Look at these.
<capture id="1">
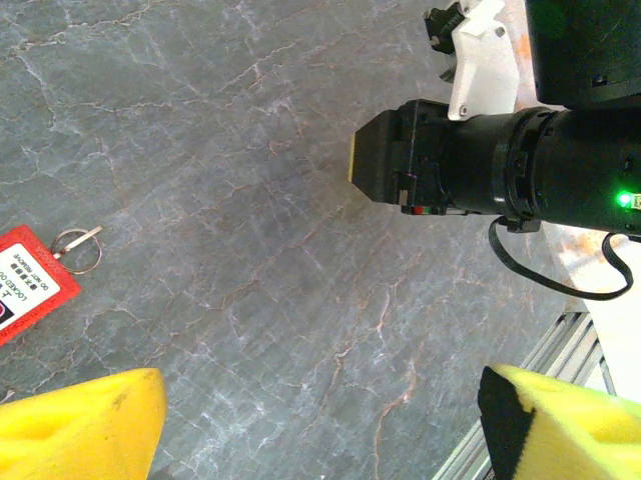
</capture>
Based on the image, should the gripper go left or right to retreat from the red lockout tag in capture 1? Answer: right
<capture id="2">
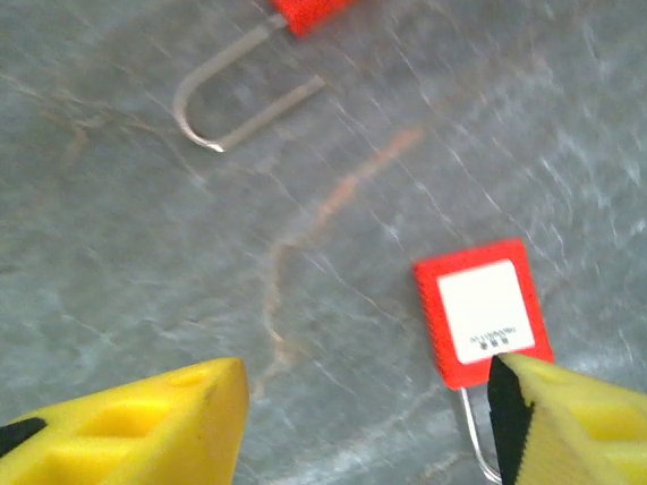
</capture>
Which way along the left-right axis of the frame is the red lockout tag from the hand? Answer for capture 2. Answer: right
